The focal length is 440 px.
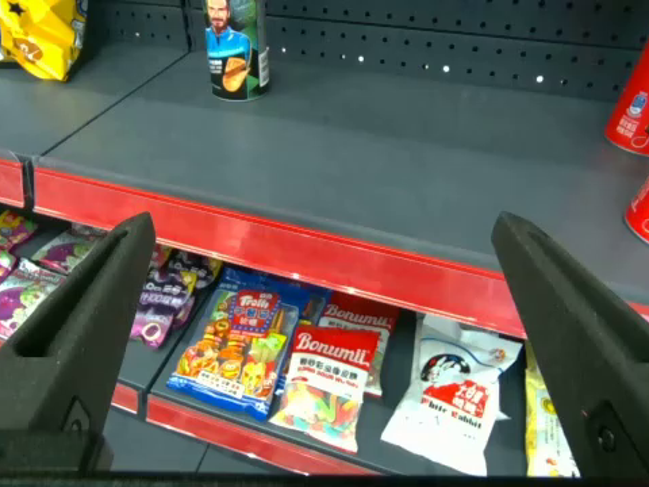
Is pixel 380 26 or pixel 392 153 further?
pixel 380 26

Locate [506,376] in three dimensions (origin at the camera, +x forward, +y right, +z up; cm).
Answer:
(70.3, 27.6, -20.4)

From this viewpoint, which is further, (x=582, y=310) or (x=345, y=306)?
(x=345, y=306)

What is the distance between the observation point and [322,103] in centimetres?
46.8

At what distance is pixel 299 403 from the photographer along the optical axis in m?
0.628

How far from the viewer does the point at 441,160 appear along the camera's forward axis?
0.392 meters

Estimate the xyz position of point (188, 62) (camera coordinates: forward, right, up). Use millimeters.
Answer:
(549, -172, 228)

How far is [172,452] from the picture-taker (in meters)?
0.950

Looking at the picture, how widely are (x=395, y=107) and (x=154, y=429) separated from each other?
2.821 feet

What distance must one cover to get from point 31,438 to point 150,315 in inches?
28.43

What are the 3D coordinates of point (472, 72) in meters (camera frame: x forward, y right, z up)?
(0.512, 0.164, 0.191)

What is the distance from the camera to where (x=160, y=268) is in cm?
80.3

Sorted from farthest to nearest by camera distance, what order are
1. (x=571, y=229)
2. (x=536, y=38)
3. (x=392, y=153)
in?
(x=536, y=38)
(x=392, y=153)
(x=571, y=229)

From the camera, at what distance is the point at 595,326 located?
89mm

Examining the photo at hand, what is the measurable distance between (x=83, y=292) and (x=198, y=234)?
0.823 feet

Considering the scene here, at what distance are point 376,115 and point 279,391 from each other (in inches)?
16.31

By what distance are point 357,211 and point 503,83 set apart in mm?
297

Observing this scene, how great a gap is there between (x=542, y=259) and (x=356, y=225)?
20.9cm

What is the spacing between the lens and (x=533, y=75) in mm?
500

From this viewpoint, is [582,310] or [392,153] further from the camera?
[392,153]

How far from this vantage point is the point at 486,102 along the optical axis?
48.7 cm

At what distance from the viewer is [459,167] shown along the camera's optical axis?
1.265 ft

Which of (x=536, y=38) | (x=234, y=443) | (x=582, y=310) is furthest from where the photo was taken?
(x=234, y=443)
